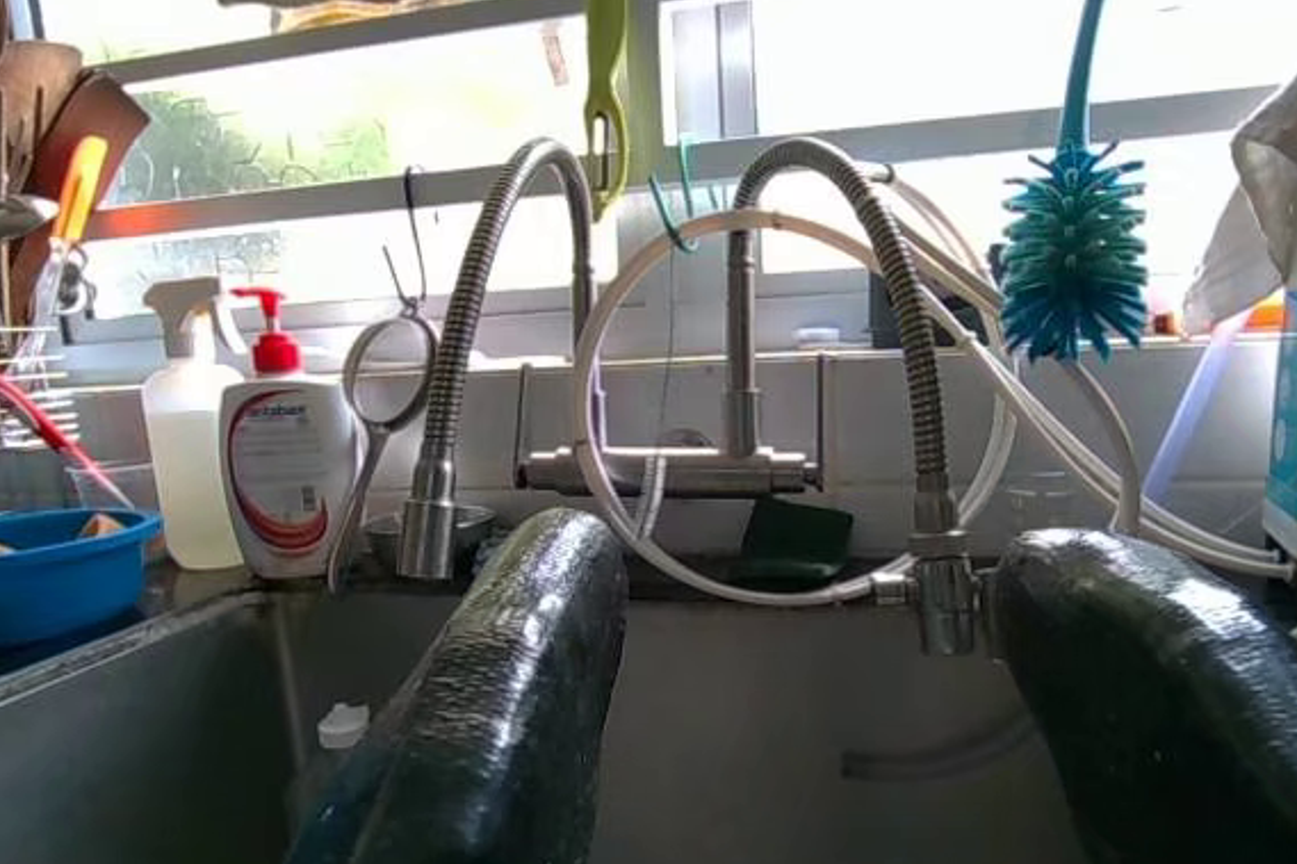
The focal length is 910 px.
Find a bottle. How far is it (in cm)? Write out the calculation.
Pixel: (290, 436)
Edges: (289, 336), (289, 577)
Apparent size = 577 - 336 = 241 px
Real size ≈ 16.1 cm
Depth = focal length * real size / apparent size = 910 * 16.1 / 241 = 60.8 cm
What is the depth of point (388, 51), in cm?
63.4
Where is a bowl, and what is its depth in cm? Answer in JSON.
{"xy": [53, 587], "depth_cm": 48.7}
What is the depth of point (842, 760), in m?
0.55
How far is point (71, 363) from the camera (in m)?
0.69
